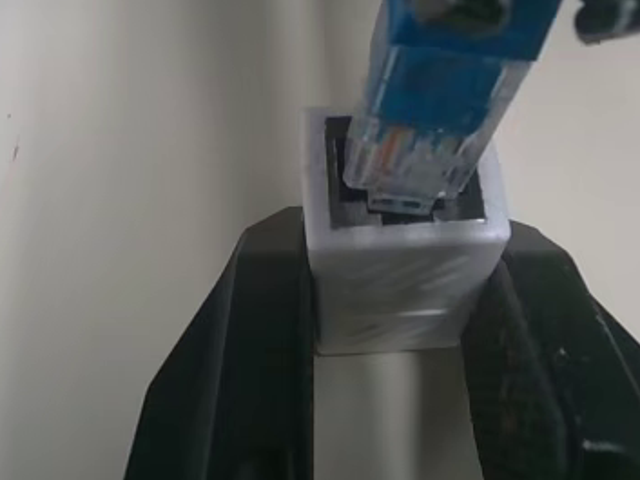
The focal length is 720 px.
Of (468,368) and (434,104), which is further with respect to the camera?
(468,368)

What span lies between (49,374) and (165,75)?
4.9 centimetres

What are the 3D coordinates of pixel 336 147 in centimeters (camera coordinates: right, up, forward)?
(0.2, 1.0, 7.8)

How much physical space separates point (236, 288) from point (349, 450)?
1.24 inches

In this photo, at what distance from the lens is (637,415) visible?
62 mm

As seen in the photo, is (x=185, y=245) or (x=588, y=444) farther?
(x=185, y=245)

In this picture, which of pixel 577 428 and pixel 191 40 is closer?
pixel 577 428

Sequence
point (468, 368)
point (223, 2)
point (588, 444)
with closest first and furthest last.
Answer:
point (588, 444)
point (468, 368)
point (223, 2)

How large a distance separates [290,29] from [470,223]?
0.062 meters

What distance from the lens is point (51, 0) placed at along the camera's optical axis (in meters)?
0.121

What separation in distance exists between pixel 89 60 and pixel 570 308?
8.5cm

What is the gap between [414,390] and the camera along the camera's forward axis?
0.311 feet

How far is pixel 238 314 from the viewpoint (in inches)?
2.75

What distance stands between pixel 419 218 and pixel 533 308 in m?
0.014

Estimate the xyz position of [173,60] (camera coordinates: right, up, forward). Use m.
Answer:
(-0.024, 0.030, 0.116)

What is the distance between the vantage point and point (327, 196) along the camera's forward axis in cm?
7.5

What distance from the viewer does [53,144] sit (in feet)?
0.357

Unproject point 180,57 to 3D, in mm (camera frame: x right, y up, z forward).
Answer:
(-23, 31, 117)

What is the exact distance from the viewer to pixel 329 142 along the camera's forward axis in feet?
0.255

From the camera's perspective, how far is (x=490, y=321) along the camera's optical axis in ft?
0.257

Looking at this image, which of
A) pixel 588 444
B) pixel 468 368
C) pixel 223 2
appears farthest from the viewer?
pixel 223 2

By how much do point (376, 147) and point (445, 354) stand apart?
1.58 inches

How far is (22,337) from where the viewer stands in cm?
9.8
